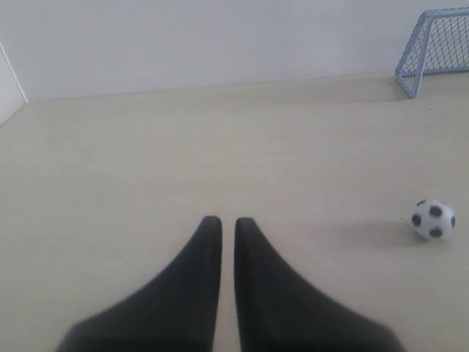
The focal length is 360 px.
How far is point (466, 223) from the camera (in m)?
0.34
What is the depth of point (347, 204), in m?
0.38
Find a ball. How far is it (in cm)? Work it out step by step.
Location: (433, 219)
Opposite edges: (423, 238), (441, 202)
Apparent size = √((441 - 423)² + (238 - 202)²) = 40 px
Physical size ≈ 3.6 cm
Distance = focal length × physical size / apparent size = 360 × 3.6 / 40 = 32.4 cm
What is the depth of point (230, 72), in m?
0.68
